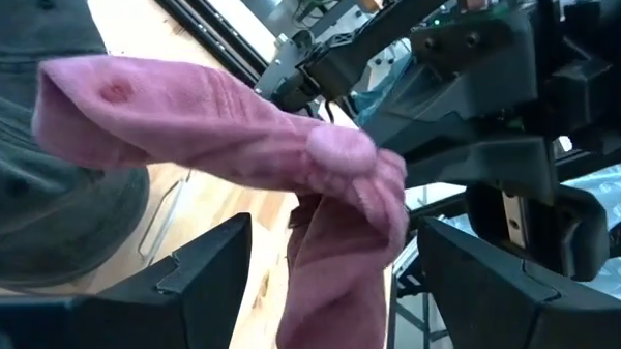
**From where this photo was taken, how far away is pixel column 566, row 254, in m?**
The depth is 0.15 m.

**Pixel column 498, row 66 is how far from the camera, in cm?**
Its depth is about 11 cm.

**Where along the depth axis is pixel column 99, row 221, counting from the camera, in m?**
Somewhere near 0.26 m.

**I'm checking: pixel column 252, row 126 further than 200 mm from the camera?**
No.

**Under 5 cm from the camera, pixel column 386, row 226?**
No.

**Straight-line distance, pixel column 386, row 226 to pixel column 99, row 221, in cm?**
Roughly 25 cm in a straight line.

